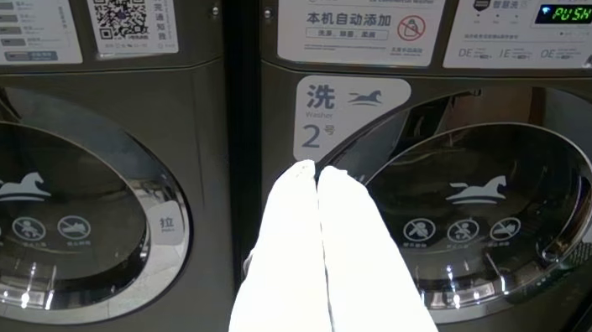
For this image, determine the depth of the spot at 447,116. Answer in millimetres. No need to be exact. -> 795 millimetres
What depth does the camera see the spot at 522,281 at (millimetres)? No need to be exact. -> 1057 millimetres
Find the depth of the spot at 530,65. Answer in millimetres. No need to be exact. -> 738 millimetres
How much is the distance from the spot at 522,281 to the spot at 185,70 (millimetres)? No need to be exact. -> 745 millimetres
